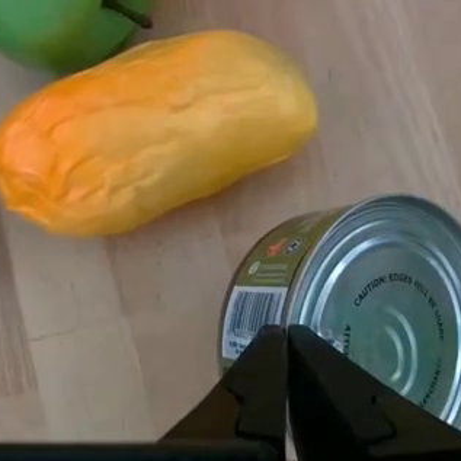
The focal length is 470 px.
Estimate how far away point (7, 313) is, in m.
0.21
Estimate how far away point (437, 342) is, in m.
0.13
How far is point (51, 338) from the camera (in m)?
0.20
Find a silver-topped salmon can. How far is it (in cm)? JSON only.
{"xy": [368, 271], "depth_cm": 12.2}
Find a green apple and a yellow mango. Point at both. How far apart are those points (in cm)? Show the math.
Green apple: pixel (57, 35), depth ≈ 15.4 cm
Yellow mango: pixel (141, 133), depth ≈ 14.6 cm
Offset in the image plane ≈ 4.6 cm
Depth offset = 15.4 − 14.6 = 0.8 cm
Straight-line distance = √(offset in the image plane² + depth offset²) = √(4.6² + 0.8²) = 4.7 cm
